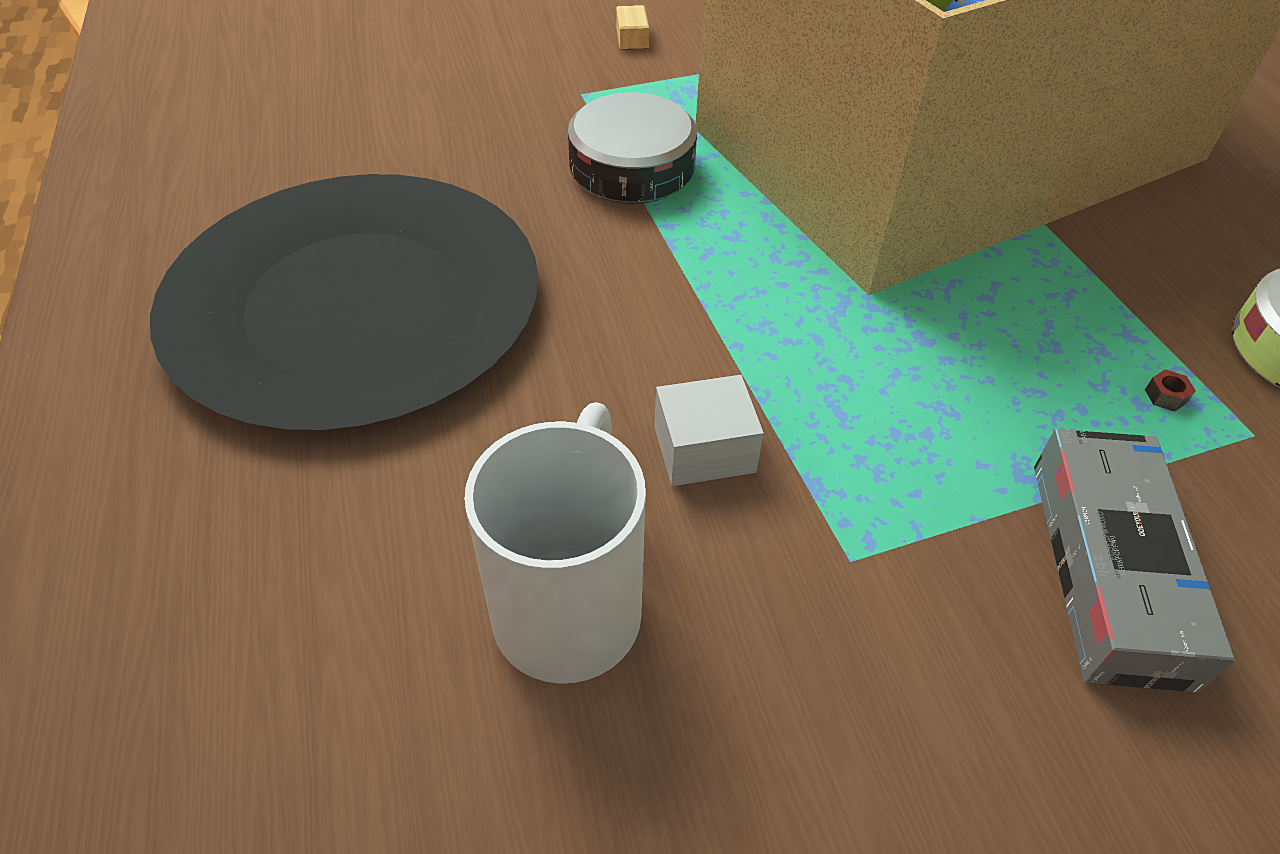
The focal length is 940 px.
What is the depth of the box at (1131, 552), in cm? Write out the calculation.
Physical span ≈ 12.1 cm
Edge pixels: (1103, 432), (1163, 689)
Span in the image = √((1163 − 1103)² + (689 − 432)²) = 264 px
Depth = focal length × physical span ÷ span in the image = 940 × 12.1 ÷ 264 = 43.1 cm
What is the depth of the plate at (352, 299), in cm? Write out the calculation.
Physical span ≈ 21.4 cm
Edge pixels: (153, 347), (534, 256)
Span in the image = √((534 − 153)² + (347 − 256)²) = 392 px
Depth = focal length × physical span ÷ span in the image = 940 × 21.4 ÷ 392 = 51.3 cm
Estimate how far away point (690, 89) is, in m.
0.71
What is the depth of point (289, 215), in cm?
58.4
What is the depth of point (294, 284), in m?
0.55
